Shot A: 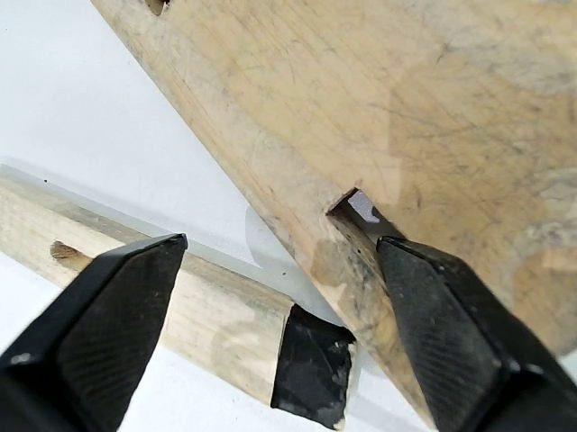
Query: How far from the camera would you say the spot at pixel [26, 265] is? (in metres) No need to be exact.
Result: 0.15 m
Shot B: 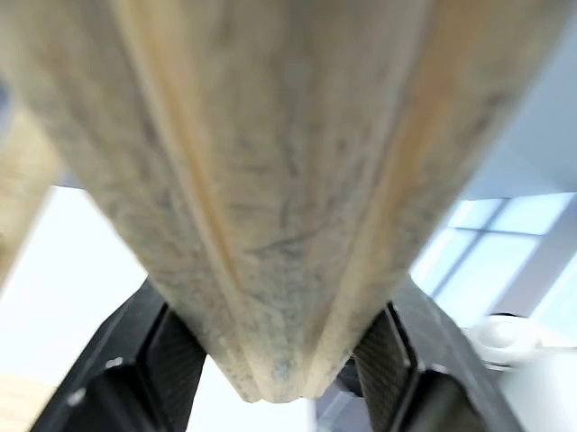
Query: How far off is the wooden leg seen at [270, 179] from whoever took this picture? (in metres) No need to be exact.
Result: 0.03 m
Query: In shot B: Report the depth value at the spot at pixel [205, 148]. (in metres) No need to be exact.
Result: 0.03 m
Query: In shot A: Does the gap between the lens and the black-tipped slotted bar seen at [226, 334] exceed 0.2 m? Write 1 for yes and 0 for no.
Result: 0
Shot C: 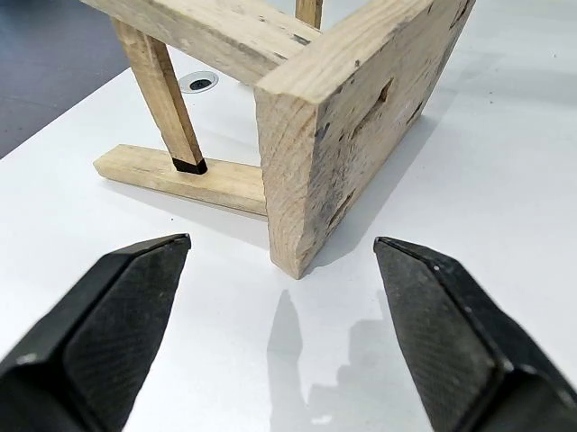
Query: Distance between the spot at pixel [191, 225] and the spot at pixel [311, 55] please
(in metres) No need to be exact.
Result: 0.19 m
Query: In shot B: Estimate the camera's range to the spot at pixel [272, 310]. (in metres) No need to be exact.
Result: 0.06 m
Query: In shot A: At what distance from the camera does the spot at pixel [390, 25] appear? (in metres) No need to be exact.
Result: 0.10 m
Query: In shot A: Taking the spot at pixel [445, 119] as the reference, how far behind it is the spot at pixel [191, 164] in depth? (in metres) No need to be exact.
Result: 0.05 m
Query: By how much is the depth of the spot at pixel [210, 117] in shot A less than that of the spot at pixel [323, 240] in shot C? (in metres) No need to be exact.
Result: 0.09 m
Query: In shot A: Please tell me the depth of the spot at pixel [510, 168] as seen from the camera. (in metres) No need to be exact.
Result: 0.09 m
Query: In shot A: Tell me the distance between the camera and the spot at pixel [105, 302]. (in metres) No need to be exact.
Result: 0.06 m
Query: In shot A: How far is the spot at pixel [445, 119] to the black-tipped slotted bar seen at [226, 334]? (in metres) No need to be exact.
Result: 0.12 m
